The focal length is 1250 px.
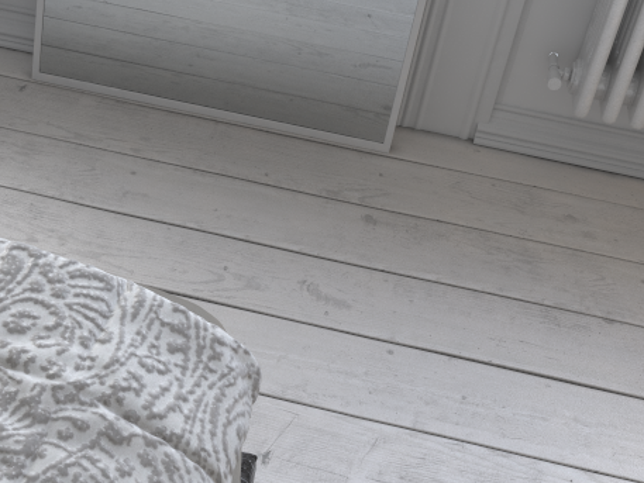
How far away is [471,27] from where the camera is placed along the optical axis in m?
2.24

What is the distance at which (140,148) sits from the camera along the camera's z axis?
7.03ft

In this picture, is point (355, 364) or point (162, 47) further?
point (162, 47)

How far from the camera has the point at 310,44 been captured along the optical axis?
7.17 feet

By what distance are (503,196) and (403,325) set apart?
443 millimetres

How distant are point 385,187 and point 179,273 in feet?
1.51

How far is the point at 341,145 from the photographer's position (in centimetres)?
226

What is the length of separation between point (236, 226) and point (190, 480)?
1.22 metres

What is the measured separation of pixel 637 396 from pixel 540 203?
479mm

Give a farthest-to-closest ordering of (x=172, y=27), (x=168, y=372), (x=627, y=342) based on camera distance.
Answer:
(x=172, y=27)
(x=627, y=342)
(x=168, y=372)

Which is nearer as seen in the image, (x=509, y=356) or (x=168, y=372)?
(x=168, y=372)

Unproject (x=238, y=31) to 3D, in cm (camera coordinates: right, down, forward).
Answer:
(-15, -37, 219)

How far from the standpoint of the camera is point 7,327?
821mm

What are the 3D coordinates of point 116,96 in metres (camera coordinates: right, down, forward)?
(-0.38, -0.27, 2.27)

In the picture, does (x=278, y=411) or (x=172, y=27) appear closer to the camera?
(x=278, y=411)

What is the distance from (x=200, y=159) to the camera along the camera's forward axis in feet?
7.03

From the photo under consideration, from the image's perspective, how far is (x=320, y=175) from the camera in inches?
85.5

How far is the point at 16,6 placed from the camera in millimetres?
2340

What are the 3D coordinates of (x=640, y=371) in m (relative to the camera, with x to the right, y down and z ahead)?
(0.46, 0.19, 1.89)

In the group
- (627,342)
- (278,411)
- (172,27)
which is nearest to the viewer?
(278,411)

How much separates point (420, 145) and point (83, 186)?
642 mm

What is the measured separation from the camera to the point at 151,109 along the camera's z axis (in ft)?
7.40

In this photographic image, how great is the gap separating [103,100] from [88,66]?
0.07 m
